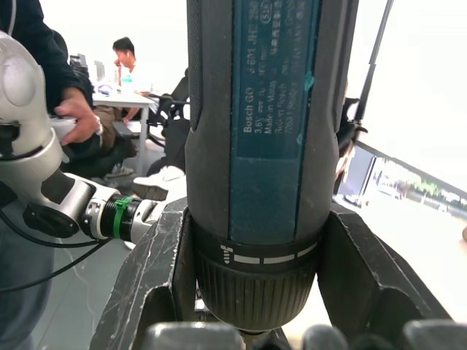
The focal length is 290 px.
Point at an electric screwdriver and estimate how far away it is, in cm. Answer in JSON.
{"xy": [270, 58], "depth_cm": 5.7}
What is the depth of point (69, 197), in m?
0.340
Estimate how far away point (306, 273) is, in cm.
8.0
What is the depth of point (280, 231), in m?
0.068
